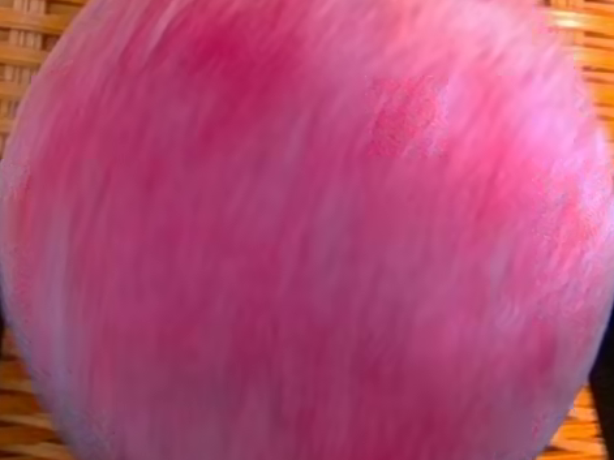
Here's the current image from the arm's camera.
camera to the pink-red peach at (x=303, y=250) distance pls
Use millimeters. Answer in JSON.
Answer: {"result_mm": 76}
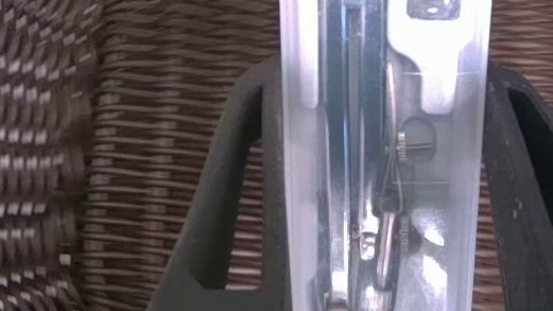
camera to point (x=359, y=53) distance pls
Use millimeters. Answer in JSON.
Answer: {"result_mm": 152}
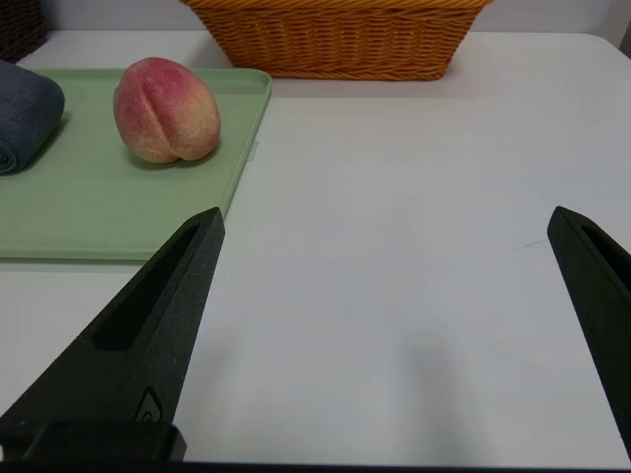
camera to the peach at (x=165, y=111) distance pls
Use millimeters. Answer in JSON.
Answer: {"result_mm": 297}
